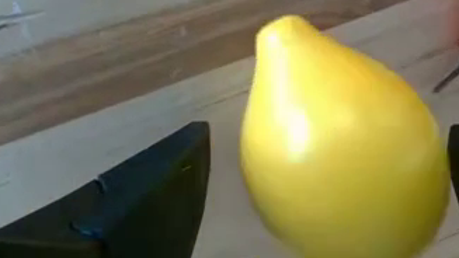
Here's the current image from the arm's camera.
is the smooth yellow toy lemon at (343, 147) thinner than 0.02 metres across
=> no
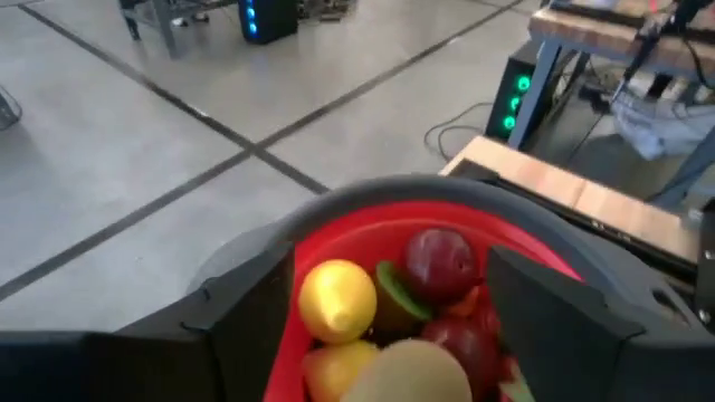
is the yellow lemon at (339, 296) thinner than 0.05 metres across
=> yes
